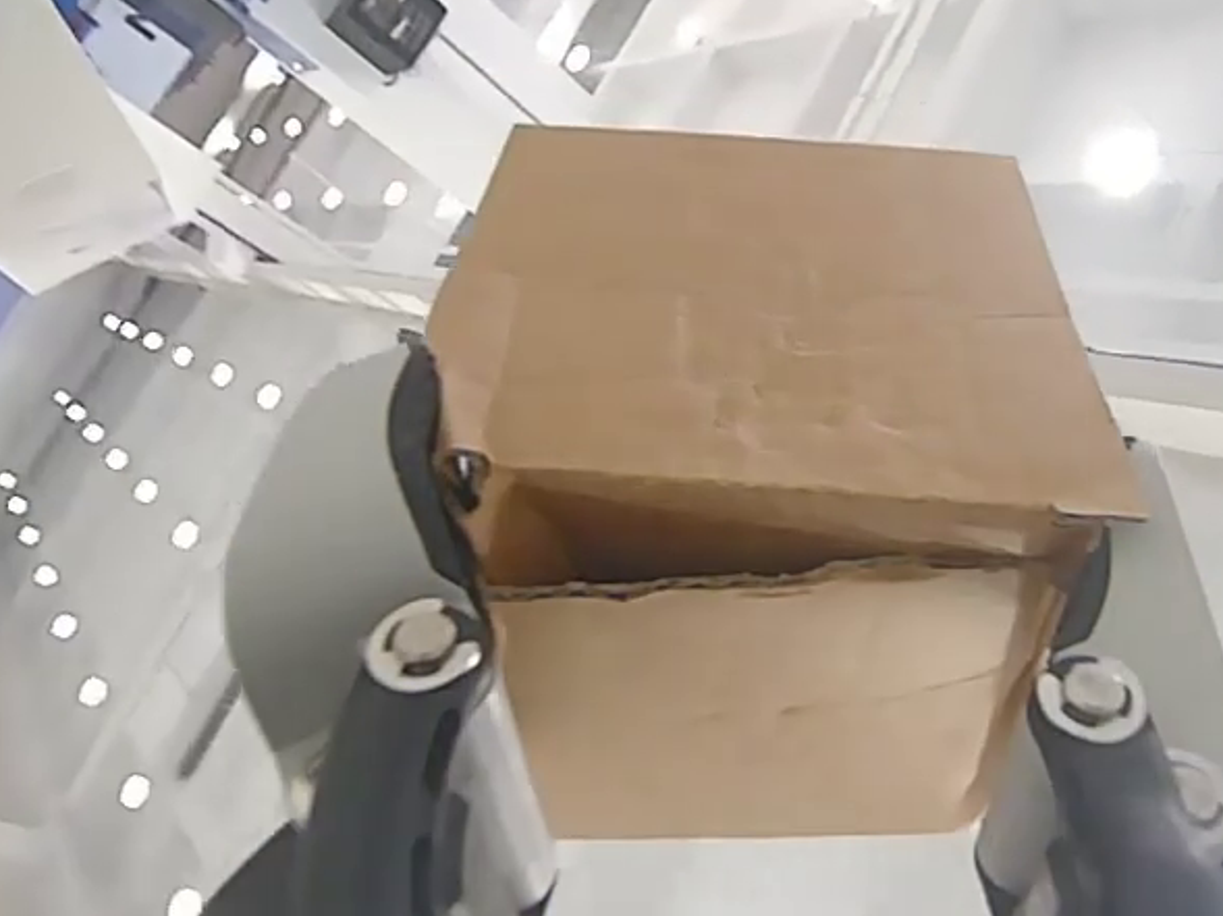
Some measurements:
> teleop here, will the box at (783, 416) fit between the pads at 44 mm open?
no
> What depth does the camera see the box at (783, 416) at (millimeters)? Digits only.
109
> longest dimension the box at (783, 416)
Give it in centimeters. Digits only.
10.5
